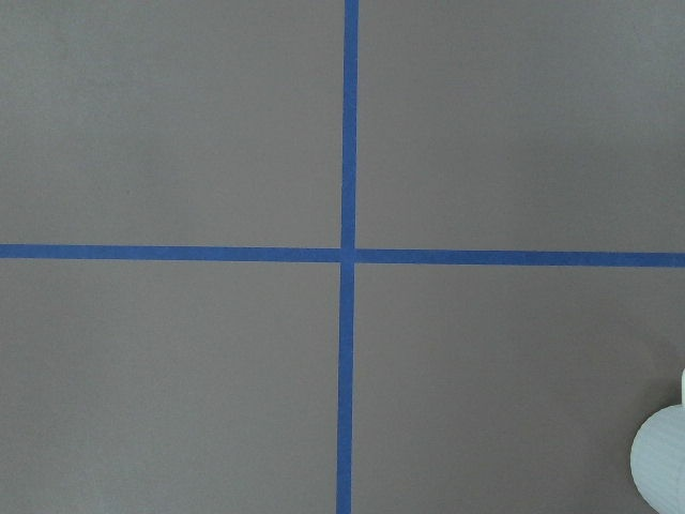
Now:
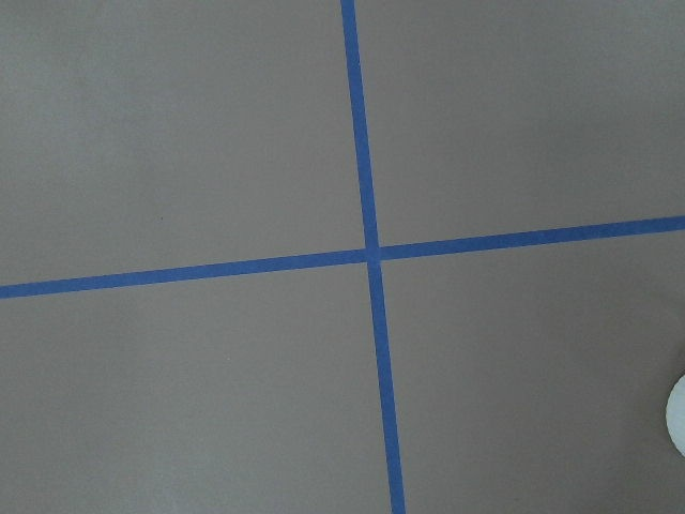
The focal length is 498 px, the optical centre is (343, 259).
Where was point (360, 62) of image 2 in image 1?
[357, 56]
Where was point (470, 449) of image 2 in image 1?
[426, 471]
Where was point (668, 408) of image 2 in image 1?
[633, 447]
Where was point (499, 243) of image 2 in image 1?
[479, 259]
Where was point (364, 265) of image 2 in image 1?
[337, 265]
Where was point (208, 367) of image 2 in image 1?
[157, 356]
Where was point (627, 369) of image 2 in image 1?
[595, 404]
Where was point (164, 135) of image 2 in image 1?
[142, 105]
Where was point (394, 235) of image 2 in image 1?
[372, 238]
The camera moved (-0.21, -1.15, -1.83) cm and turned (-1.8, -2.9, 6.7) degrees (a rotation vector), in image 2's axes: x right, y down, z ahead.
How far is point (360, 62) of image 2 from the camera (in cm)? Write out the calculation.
Same point in image 1: (357, 56)
Lens distortion: small
Corrected for the turn = (357, 56) rotated by (1.8, 2.9, -6.7) degrees = (357, 35)
Parallax in y = 35 − 62 = -27 px
Pixels from centre = 35 − 259 = -224 px
Depth = (focal length × move down − pixels from centre × move ahead) ÷ parallax = (498 × (-1.15) − (-224) × (-1.83)) ÷ (-27) = (-572.7 − 409.92) ÷ (-27) = -982.62 ÷ (-27) = 36.4 cm
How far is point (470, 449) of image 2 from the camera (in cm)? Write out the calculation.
Same point in image 1: (426, 471)
Lens distortion: small
Corrected for the turn = (426, 471) rotated by (1.8, 2.9, -6.7) degrees = (474, 442)
Parallax in y = 442 − 449 = -7 px, too small to triangulate
Depth ≈ 35.3 cm
